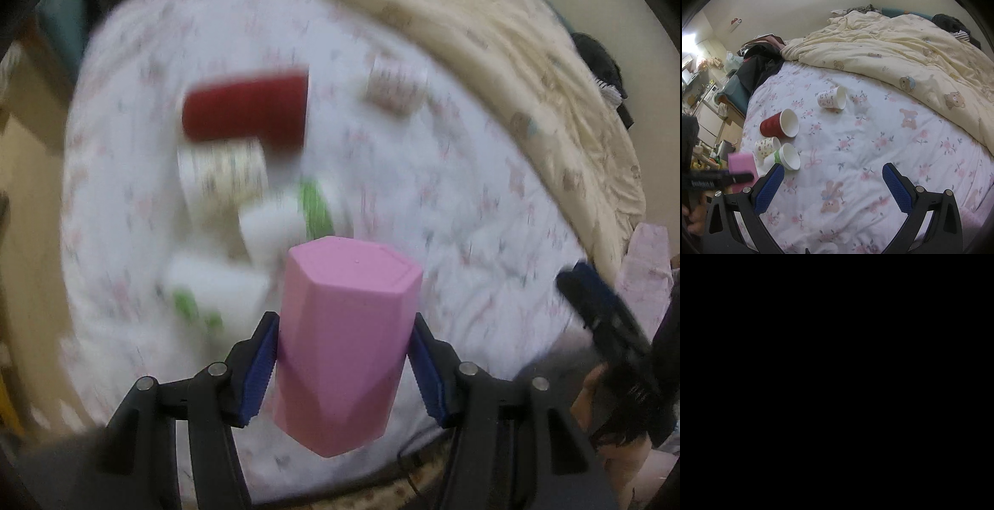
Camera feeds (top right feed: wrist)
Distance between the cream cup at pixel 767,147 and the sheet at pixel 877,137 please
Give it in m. 0.298 m
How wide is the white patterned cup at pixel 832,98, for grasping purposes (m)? 0.091 m
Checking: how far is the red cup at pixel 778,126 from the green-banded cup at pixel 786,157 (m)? 0.096 m
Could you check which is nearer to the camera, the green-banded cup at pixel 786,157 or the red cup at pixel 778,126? The green-banded cup
